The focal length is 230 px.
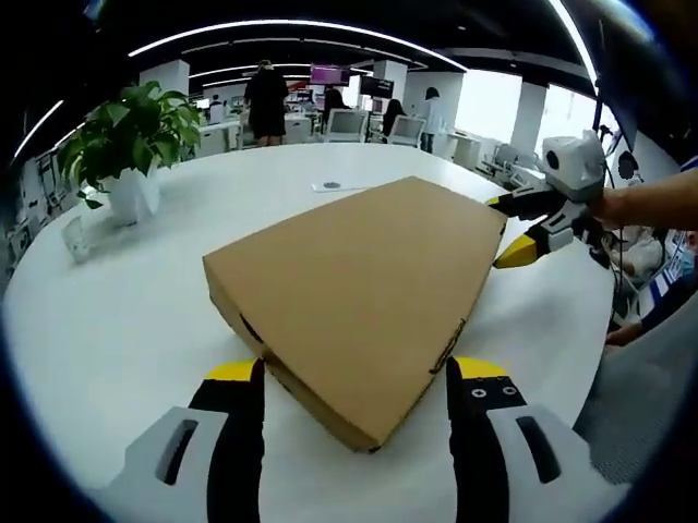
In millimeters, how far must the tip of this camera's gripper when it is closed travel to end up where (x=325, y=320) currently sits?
31

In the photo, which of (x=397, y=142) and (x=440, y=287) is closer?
(x=440, y=287)

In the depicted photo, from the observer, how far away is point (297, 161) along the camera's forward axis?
26.35 inches

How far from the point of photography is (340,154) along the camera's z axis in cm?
79.1

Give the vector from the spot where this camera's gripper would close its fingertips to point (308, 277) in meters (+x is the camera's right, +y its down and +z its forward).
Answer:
(-0.025, -0.041, 0.002)

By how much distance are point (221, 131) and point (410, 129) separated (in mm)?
2458

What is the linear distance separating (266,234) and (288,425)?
0.143 metres

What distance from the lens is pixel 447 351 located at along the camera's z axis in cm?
9.9

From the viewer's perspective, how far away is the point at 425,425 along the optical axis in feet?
0.467

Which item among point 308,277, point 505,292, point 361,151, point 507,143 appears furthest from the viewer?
point 507,143

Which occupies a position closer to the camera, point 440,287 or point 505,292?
point 440,287

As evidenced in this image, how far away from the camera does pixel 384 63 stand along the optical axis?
4.614 m

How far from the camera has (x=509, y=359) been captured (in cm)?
19.1

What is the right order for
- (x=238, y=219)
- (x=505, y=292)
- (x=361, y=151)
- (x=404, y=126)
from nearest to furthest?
(x=505, y=292) < (x=238, y=219) < (x=361, y=151) < (x=404, y=126)

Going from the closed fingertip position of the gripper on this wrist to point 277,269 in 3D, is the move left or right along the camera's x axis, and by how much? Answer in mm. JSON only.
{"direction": "left", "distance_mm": 43}

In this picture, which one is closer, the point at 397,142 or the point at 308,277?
the point at 308,277

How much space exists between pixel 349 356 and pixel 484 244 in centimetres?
15.9

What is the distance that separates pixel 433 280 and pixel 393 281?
2.7cm

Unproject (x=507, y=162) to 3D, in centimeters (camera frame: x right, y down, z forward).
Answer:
(287.3, -185.2, 342.8)

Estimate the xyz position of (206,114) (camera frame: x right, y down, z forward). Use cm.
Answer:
(-346.2, -334.8, 368.6)

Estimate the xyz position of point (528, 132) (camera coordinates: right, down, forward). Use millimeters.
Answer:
(3539, -2635, 3217)

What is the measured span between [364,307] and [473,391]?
6.6 centimetres

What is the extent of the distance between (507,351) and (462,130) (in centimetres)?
596.7

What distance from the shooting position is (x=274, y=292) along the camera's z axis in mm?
115

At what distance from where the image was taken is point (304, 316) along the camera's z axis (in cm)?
10.6

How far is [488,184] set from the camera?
73.7cm

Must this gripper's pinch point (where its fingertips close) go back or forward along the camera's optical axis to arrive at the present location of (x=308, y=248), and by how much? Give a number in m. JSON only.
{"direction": "forward", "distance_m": 0.022}
